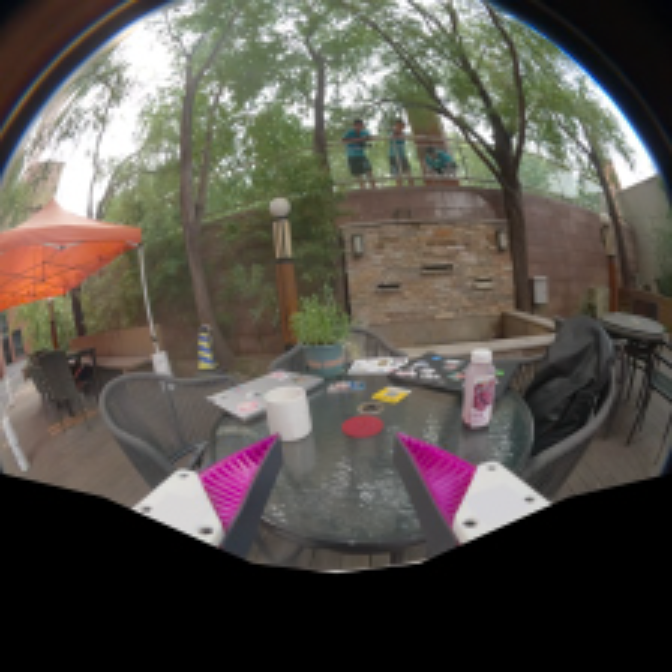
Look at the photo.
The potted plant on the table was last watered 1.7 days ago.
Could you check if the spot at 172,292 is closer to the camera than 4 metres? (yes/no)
Yes.

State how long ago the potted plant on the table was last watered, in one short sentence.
The potted plant was last watered 1.7 days ago.

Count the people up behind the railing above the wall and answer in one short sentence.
There are three people behind the railing.

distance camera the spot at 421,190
3.1 metres.

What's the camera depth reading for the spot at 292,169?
2.8 metres.

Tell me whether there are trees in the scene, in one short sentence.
Yes, there are trees in the scene.

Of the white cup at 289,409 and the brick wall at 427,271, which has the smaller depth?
The white cup.

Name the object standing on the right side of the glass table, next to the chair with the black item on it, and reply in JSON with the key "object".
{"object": "bottle"}

